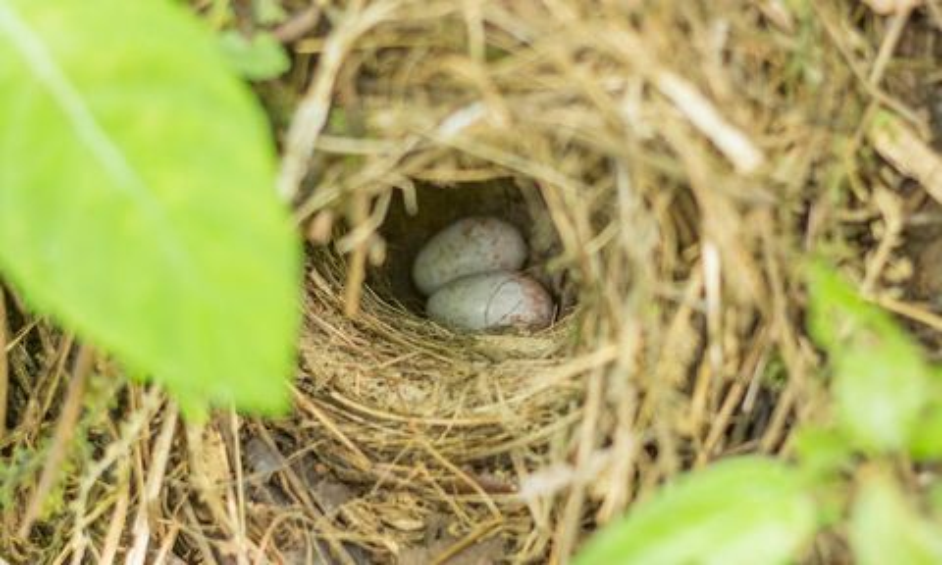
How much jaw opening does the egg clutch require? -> about 1.0 inches
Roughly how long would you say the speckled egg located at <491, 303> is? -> about 0.8 inches
